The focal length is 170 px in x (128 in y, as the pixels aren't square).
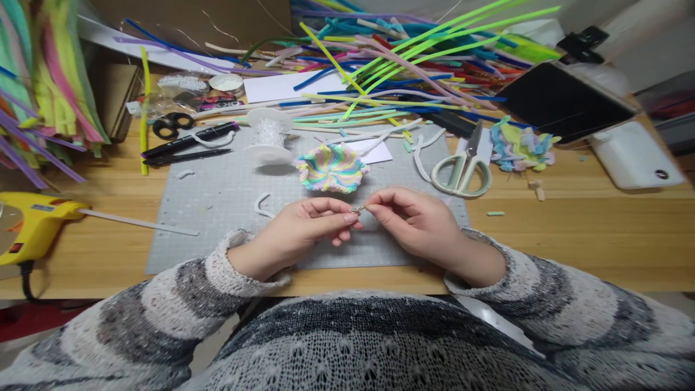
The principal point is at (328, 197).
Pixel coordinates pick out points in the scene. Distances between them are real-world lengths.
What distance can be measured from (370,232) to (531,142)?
308 millimetres

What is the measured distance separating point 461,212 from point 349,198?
0.557ft

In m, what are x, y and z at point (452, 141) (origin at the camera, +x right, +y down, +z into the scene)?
(0.214, -0.127, 0.297)

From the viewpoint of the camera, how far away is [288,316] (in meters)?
0.16

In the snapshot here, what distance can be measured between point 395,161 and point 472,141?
0.12 metres

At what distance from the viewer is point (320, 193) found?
0.26m

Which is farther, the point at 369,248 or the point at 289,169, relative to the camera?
the point at 289,169

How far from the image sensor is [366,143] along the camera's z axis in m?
0.28

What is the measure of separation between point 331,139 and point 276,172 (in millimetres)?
116

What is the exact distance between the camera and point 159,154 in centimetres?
26.5

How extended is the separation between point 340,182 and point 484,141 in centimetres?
26.8

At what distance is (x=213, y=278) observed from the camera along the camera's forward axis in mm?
157

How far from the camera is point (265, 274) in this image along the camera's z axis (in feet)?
0.59

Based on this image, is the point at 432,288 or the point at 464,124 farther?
the point at 464,124

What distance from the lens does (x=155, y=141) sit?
27.9cm

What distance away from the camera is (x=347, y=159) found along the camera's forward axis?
0.26 meters

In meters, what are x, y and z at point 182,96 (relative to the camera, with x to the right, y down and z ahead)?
(-0.245, -0.224, 0.291)

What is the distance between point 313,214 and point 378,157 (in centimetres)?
16.6

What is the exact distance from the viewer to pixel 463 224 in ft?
0.83

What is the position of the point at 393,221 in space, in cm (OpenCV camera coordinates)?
(6.5, 3.2, 17.1)
